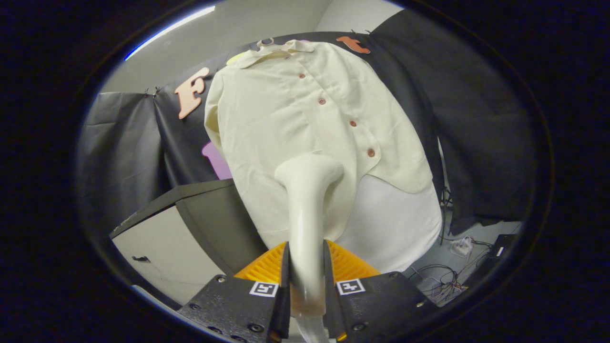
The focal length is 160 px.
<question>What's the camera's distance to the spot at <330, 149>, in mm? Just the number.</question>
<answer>270</answer>
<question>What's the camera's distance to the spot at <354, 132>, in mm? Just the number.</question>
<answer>278</answer>
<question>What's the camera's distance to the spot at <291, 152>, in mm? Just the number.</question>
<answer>269</answer>
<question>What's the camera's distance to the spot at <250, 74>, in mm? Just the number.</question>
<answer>278</answer>
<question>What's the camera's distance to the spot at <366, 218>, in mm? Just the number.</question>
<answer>271</answer>
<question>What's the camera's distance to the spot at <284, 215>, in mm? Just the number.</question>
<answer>265</answer>
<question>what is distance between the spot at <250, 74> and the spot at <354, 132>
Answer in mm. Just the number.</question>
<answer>296</answer>
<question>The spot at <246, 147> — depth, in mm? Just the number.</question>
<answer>266</answer>
